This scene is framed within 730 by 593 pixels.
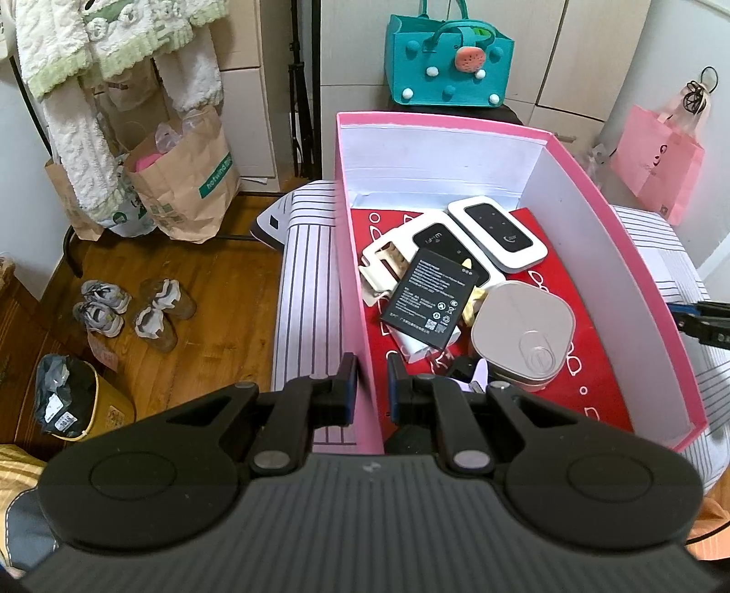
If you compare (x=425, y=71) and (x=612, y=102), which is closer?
(x=425, y=71)

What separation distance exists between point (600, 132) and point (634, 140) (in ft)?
0.94

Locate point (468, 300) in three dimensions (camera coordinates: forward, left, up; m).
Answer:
(0.233, -0.070, -0.014)

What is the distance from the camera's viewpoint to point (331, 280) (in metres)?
0.28

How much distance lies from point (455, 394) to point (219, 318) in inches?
41.24

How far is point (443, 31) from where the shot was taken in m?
0.59

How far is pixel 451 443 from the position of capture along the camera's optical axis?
63 millimetres

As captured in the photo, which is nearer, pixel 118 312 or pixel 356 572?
pixel 356 572

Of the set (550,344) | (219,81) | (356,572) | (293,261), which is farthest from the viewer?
(219,81)

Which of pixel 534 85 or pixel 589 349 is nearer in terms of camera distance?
pixel 589 349

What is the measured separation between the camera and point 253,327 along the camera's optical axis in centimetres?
99.3

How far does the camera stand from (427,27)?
0.65 meters

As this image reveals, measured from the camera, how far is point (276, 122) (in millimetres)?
1092

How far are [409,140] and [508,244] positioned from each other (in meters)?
0.13

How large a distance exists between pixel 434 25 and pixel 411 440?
2.876 ft

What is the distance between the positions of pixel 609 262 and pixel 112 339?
1.29m

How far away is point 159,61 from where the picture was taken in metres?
0.66

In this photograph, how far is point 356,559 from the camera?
0.04 m

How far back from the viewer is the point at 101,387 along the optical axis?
61.1 cm

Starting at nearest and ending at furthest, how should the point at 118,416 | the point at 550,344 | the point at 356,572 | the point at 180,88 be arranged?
the point at 356,572, the point at 550,344, the point at 118,416, the point at 180,88

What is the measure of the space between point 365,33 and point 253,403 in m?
0.94

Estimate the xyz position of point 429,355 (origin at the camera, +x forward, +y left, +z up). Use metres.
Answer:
(0.233, -0.043, -0.052)

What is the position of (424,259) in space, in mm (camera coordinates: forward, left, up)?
(245, -41, 16)
